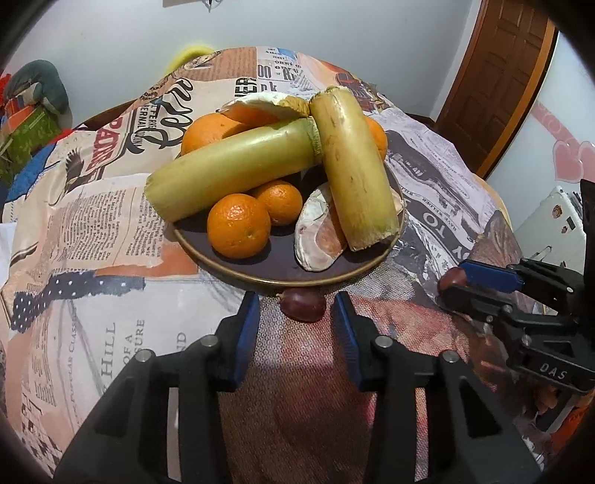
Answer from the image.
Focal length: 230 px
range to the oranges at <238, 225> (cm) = 11.5
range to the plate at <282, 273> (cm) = 12.8
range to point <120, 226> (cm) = 13.4
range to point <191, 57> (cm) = 85.8
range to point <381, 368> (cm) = 6.6
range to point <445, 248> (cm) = 16.4
